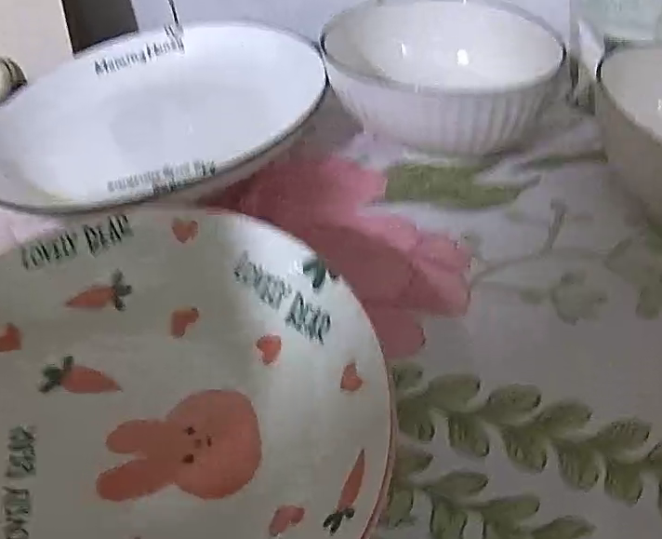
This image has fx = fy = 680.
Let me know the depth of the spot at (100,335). Looks like 0.238 m.
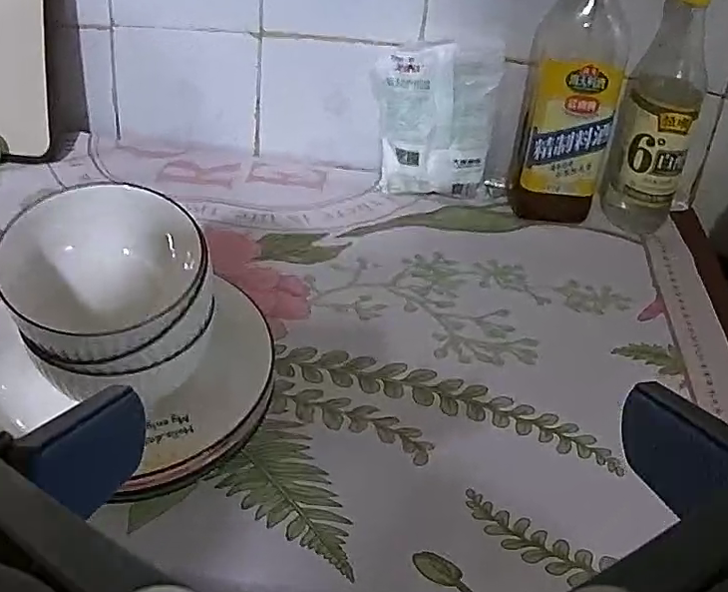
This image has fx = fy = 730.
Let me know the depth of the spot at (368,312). Looks like 0.569 m.
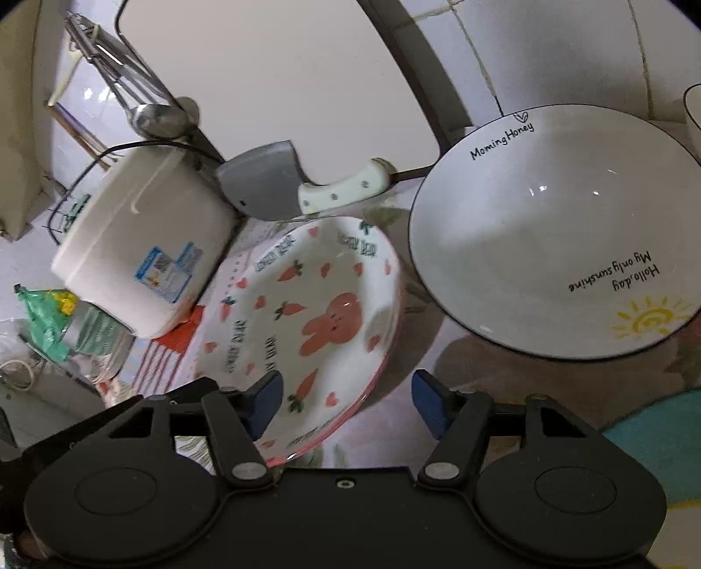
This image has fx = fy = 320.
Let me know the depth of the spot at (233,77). Looks like 0.268 m.
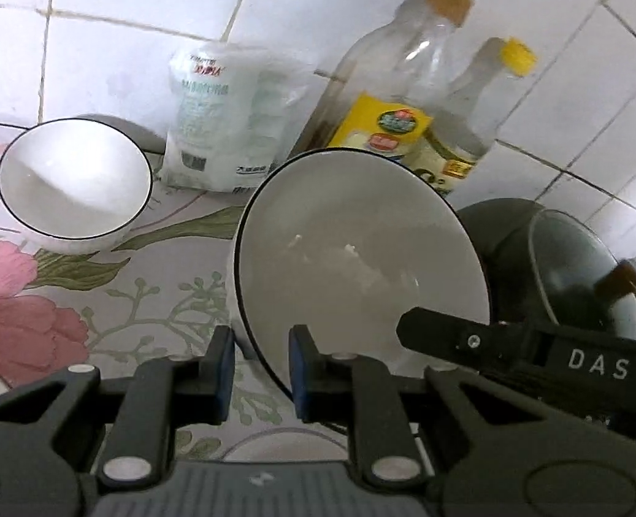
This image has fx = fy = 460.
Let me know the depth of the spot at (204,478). Looks like 0.060 m.
